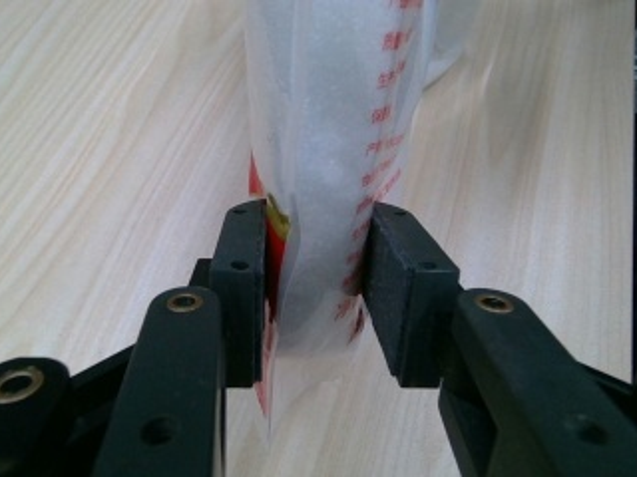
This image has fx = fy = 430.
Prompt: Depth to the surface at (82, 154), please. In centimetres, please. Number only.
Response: 22.2

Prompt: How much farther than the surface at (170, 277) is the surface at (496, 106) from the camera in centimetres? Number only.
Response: 5.1

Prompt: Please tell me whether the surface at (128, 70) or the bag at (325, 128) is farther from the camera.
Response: surface at (128, 70)

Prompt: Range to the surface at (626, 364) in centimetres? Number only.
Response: 17.8

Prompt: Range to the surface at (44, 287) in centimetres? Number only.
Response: 18.7

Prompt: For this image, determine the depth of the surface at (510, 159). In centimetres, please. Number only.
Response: 22.5

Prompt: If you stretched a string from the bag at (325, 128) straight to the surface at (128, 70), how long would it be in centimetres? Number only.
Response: 22.2

